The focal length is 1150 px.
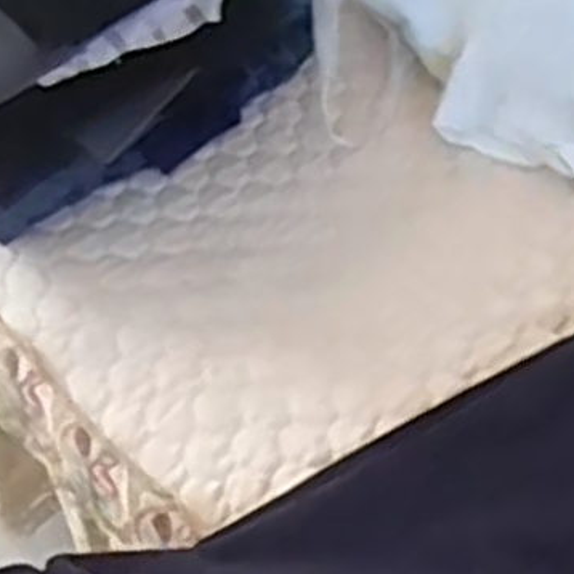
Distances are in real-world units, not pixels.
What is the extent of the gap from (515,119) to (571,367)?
181mm

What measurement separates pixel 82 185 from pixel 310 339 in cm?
17.2

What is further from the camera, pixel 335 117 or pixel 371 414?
pixel 335 117

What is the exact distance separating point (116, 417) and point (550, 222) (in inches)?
11.86

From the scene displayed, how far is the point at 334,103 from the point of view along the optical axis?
2.536 ft

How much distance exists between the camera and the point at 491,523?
59.6 centimetres

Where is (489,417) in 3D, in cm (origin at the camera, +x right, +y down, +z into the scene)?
(11.3, 7.2, 64.2)

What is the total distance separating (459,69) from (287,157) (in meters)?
0.126

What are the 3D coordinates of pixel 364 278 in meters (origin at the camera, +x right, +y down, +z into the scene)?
(0.049, -0.006, 0.717)

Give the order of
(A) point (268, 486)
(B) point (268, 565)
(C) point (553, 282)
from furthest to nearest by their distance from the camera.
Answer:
1. (C) point (553, 282)
2. (A) point (268, 486)
3. (B) point (268, 565)

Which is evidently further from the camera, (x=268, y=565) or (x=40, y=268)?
(x=40, y=268)

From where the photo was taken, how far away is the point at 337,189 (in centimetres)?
75.3

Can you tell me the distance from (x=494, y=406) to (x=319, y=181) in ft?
0.648

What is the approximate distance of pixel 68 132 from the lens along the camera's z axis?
67.2 centimetres

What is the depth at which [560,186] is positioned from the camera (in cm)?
75.0

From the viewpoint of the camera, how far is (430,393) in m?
0.671

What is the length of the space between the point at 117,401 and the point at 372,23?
330mm

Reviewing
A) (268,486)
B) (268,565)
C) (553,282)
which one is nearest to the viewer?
(268,565)

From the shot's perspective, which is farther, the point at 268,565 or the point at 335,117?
the point at 335,117

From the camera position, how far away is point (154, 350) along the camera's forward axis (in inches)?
27.01

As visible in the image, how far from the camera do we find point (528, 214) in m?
0.742

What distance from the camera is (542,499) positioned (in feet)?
1.995

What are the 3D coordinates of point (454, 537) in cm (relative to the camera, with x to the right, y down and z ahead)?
(8.5, 12.7, 58.8)
